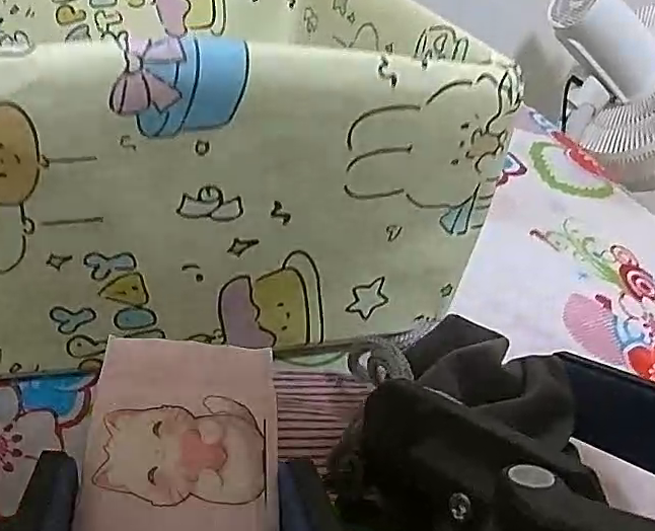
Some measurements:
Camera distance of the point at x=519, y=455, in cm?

9.5 centimetres

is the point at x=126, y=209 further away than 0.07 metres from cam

yes

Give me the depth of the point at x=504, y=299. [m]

0.249 metres

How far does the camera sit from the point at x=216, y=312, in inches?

6.6 inches

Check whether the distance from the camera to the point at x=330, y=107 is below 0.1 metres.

no

